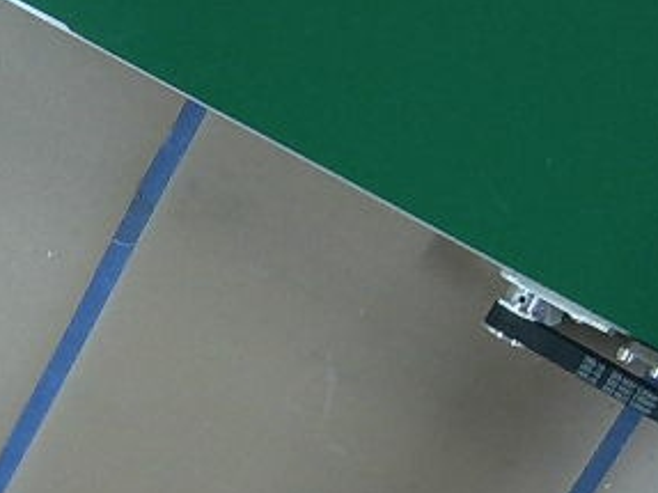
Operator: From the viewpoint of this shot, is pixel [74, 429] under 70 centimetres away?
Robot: Yep
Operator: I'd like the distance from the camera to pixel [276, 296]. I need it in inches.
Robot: 18.5 inches
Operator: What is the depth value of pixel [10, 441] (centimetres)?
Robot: 47.4 centimetres
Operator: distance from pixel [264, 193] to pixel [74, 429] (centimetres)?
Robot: 13.7 centimetres
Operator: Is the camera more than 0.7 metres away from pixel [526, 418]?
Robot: Nope
